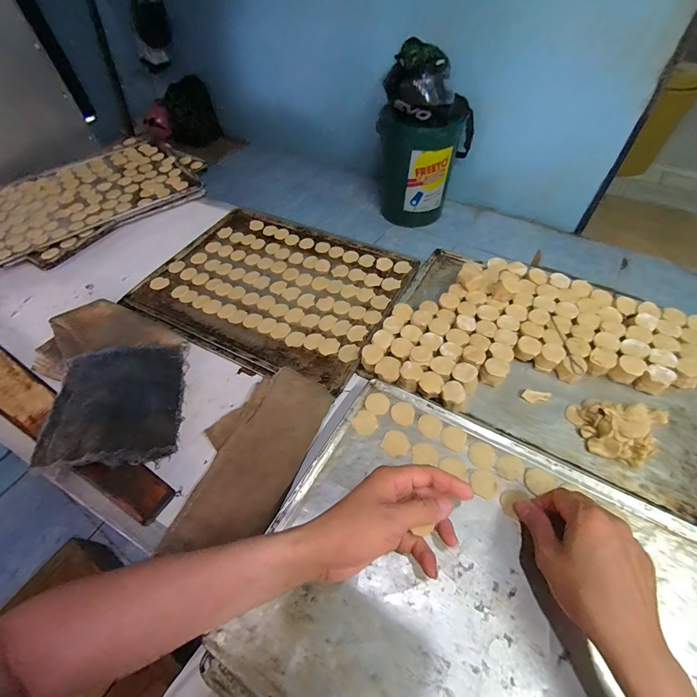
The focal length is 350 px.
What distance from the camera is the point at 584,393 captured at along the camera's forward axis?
1.598 ft

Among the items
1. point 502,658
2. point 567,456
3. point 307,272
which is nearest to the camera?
point 502,658

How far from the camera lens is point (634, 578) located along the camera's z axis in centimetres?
26.5

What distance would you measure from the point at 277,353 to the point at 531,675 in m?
0.462

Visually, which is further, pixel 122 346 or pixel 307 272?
pixel 307 272

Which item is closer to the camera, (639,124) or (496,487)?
(496,487)

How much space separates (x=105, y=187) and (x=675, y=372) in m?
1.164

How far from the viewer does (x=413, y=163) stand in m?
1.798

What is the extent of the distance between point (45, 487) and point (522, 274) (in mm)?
1561

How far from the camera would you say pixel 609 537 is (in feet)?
0.908

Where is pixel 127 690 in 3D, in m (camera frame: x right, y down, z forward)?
(-0.497, 0.768, 0.778)

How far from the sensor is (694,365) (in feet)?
1.523

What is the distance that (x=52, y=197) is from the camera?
80.8 centimetres

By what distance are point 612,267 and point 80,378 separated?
2.270 metres

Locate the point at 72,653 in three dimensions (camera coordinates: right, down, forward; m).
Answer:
(-0.199, 0.220, 0.249)

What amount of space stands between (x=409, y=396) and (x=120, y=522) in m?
0.413

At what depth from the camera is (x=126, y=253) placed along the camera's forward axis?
0.712 meters

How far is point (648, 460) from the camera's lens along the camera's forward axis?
1.400ft

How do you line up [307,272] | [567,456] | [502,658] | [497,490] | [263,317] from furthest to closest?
[307,272]
[263,317]
[567,456]
[497,490]
[502,658]

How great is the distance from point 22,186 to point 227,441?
34.11 inches

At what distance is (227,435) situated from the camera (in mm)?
458

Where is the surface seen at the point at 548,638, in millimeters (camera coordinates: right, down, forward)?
(180, 262, 313)

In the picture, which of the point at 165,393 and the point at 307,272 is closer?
the point at 165,393
